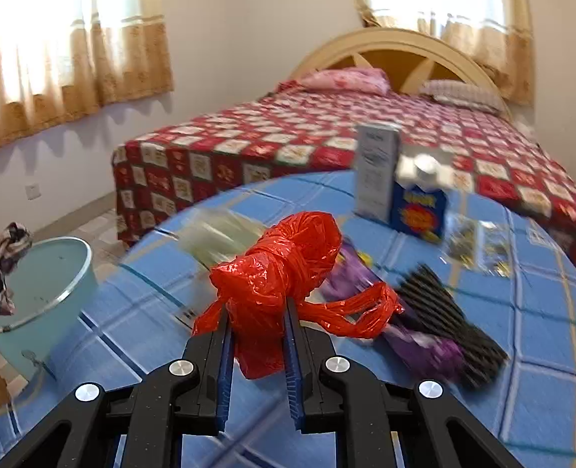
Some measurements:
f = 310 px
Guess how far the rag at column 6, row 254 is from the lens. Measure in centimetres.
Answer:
Around 20.2 centimeters.
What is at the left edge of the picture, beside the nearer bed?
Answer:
It is a pale green, round open tub or basin.
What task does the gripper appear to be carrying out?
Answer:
Picking up clutter from a bed
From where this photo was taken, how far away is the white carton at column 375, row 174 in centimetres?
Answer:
I'd estimate 38.9 centimeters.
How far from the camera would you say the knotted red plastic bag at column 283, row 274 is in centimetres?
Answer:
Estimated at 11.5 centimeters.
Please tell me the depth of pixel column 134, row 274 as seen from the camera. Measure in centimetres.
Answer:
That's 29.8 centimeters.
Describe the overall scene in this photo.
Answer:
A black gripper is at work over a bed with a blue checked cover, where crumpled items and a few boxes are scattered. Behind it is another bed with a red and white patterned cover, pillows and a curved wooden headboard. Pale walls and light patterned curtains fill the background.
